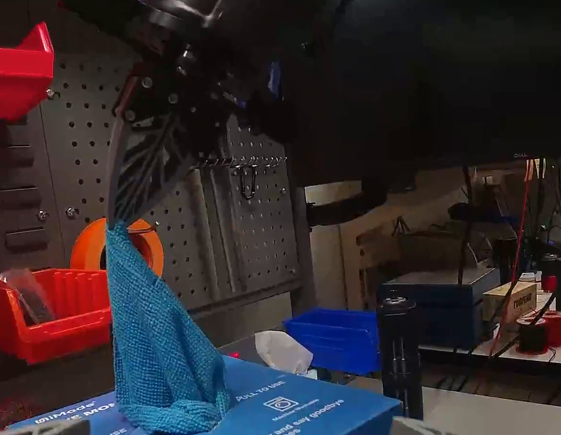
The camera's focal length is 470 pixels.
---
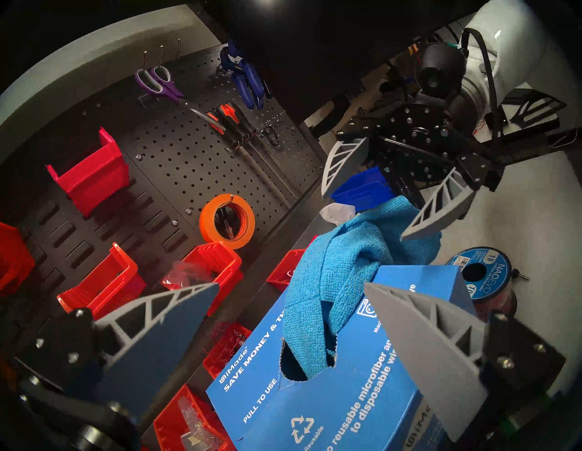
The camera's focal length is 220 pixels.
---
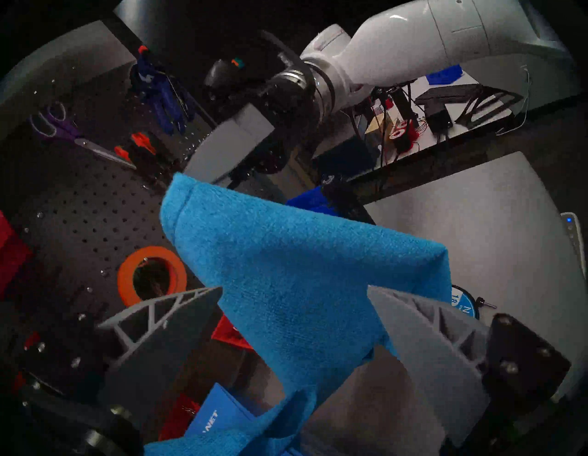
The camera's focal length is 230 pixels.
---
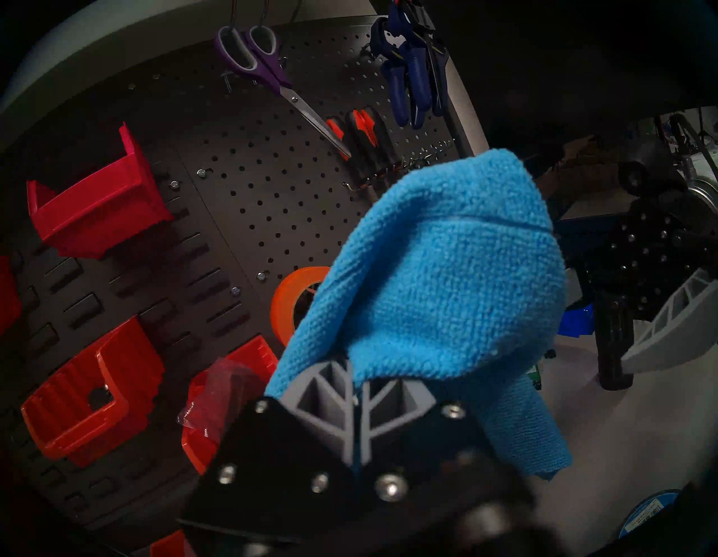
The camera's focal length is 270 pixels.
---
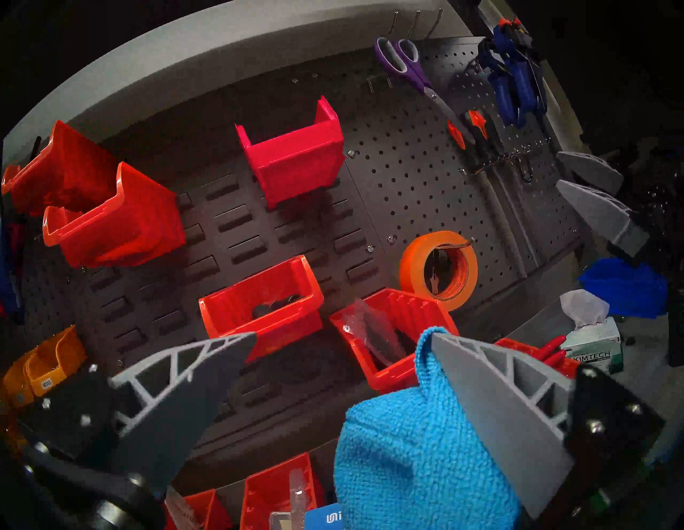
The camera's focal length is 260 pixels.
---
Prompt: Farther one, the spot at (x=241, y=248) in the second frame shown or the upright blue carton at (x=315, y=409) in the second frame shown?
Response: The spot at (x=241, y=248) in the second frame shown.

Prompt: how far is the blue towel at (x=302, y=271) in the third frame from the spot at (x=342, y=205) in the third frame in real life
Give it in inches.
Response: ~14.4 inches.

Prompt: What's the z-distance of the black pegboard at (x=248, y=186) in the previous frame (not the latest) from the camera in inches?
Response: ~13.8 inches.

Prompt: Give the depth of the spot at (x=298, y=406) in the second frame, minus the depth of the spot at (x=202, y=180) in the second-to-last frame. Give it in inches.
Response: -7.6 inches.

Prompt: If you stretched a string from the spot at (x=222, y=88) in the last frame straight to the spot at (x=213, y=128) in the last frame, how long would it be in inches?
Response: ~2.9 inches.

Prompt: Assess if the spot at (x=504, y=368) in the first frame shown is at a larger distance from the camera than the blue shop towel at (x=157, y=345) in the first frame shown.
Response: Yes.

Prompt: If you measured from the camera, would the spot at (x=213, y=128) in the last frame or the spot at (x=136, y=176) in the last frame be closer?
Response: The spot at (x=136, y=176) in the last frame.

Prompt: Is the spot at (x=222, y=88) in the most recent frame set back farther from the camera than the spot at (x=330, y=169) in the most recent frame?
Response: Yes.

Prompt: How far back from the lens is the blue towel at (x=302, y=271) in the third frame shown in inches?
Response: ~5.6 inches.

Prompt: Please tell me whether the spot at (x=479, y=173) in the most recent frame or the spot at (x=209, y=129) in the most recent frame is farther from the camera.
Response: The spot at (x=479, y=173) in the most recent frame.

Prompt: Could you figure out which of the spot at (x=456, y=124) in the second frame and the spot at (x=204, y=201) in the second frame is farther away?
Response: The spot at (x=204, y=201) in the second frame.

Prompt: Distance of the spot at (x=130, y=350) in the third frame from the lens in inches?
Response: ~2.1 inches.

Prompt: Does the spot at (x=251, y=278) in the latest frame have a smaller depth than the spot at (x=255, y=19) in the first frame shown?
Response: No.

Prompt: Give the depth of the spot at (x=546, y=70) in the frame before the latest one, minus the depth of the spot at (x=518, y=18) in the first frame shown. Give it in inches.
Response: -13.3 inches.

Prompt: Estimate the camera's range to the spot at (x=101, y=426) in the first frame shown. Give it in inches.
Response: ~9.6 inches.

